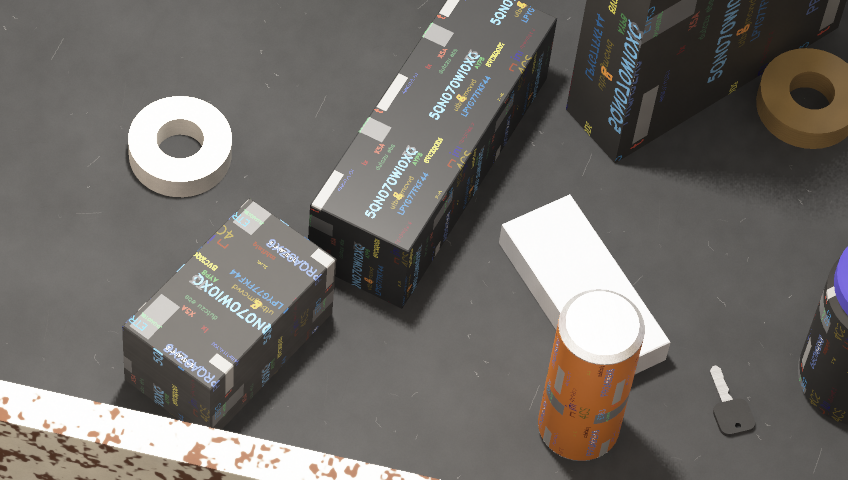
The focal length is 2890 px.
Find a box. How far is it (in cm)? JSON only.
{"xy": [229, 318], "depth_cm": 181.6}
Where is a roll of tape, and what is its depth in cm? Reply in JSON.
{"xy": [180, 170], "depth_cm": 193.3}
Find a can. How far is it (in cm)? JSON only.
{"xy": [590, 374], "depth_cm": 175.9}
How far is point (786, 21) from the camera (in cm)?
198.7
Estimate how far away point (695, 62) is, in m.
1.940
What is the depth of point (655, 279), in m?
1.935
